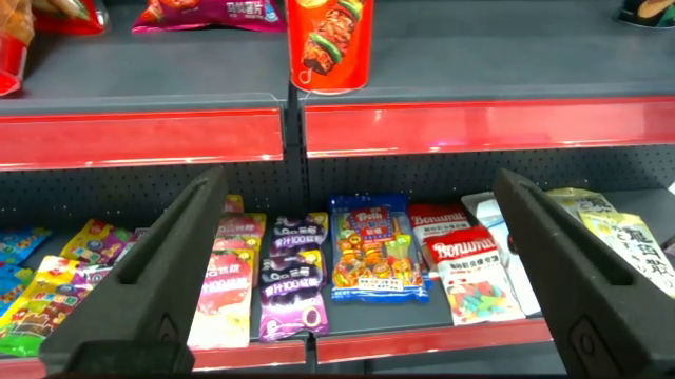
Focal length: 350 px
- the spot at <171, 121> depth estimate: 25.4 cm
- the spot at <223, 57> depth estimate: 32.6 cm
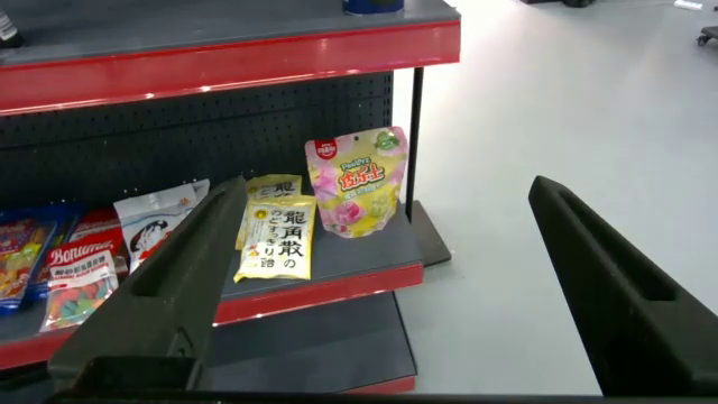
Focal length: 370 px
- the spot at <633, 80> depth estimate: 210.5 cm
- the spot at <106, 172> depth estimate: 74.0 cm
